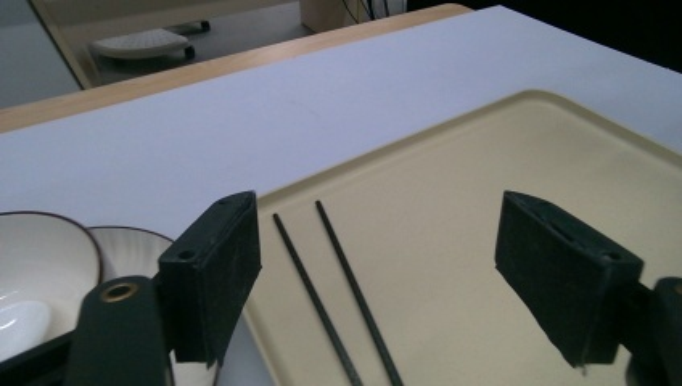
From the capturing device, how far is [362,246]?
9.72 inches

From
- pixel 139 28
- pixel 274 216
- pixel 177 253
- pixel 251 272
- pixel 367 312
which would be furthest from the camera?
pixel 139 28

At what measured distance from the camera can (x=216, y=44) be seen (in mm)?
1762

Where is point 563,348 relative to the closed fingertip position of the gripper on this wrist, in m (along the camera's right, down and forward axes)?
(0.040, 0.027, -0.037)

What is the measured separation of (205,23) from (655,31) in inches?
76.91

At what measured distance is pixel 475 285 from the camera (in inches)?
8.91

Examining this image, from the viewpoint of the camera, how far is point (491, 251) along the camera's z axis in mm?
245

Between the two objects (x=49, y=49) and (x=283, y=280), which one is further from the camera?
(x=49, y=49)

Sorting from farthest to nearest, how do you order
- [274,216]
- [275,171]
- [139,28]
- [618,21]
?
1. [139,28]
2. [618,21]
3. [275,171]
4. [274,216]

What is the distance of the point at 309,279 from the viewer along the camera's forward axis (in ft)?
0.748

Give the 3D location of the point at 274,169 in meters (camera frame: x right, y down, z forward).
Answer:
(-0.058, -0.021, 0.305)

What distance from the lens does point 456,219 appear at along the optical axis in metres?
0.265

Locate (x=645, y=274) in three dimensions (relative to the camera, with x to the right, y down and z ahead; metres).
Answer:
(0.204, 0.054, 0.232)

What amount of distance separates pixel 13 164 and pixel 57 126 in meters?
0.059

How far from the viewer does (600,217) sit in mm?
266

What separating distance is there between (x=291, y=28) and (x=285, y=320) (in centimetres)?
198.0

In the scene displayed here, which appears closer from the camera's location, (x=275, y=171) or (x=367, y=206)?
(x=367, y=206)

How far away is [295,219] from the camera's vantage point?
26.3 cm

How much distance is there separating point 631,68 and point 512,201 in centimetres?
49.7

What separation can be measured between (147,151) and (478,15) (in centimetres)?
53.6

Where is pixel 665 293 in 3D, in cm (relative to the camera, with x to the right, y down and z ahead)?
(5.6, 1.7, 6.0)

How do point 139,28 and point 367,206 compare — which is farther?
point 139,28

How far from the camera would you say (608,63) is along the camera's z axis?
1.467ft

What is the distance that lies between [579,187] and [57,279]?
370mm

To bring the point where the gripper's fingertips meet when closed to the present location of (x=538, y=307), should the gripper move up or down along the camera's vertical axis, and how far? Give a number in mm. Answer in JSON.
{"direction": "down", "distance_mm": 21}

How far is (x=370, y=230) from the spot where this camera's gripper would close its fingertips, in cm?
14.5

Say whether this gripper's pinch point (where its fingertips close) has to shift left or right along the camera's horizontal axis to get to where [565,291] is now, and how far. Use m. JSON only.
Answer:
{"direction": "right", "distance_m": 0.039}
